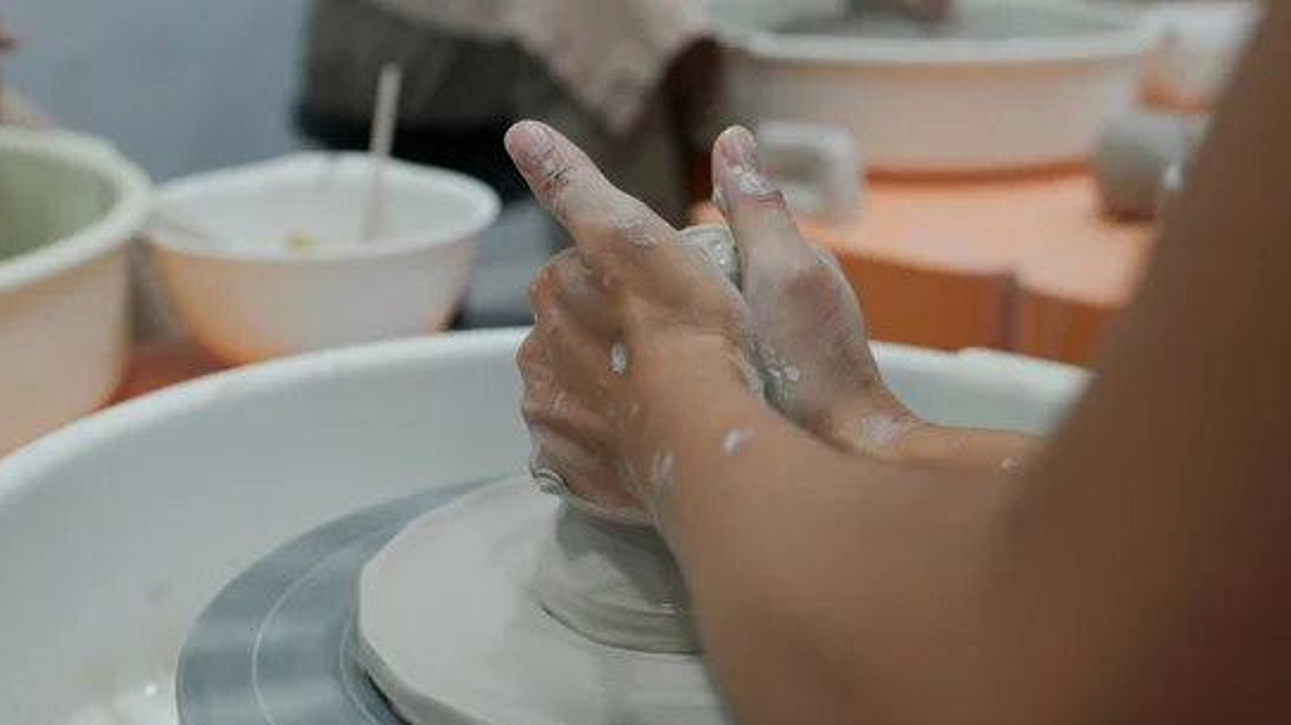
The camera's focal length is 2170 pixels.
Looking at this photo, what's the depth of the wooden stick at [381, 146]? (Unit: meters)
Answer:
It's 1.497 m away.
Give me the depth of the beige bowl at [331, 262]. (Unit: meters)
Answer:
Approximately 1.358 m.
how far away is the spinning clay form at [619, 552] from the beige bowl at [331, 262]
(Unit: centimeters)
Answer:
The distance is about 48.0 cm.
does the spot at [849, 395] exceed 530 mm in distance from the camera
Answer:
Yep
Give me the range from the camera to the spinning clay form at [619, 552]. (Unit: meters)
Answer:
I'd estimate 0.935 m.
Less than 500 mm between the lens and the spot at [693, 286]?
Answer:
Nope
